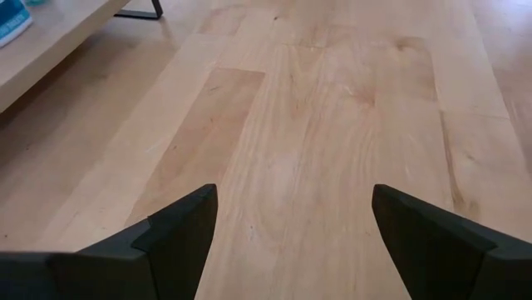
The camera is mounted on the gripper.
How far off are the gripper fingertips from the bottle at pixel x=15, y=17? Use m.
0.254

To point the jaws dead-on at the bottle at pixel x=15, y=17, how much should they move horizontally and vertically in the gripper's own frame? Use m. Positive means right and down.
-0.203, -0.082

